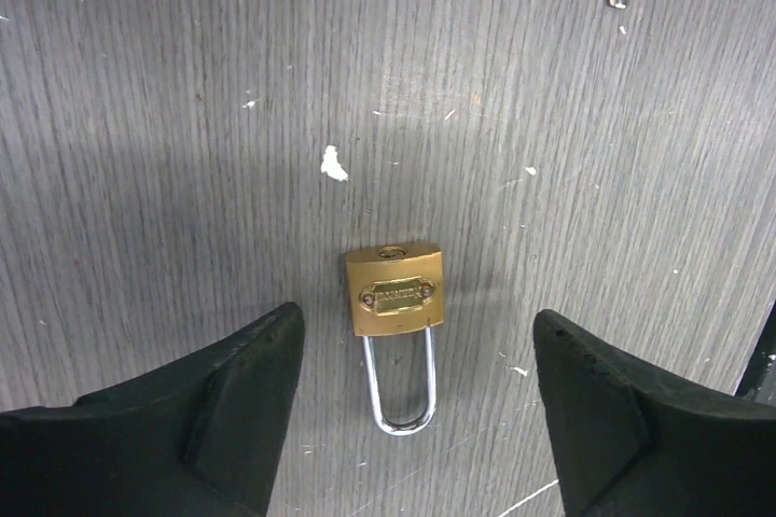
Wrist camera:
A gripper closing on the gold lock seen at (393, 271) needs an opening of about 0.030 m.
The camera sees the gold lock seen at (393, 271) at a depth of 0.142 m.
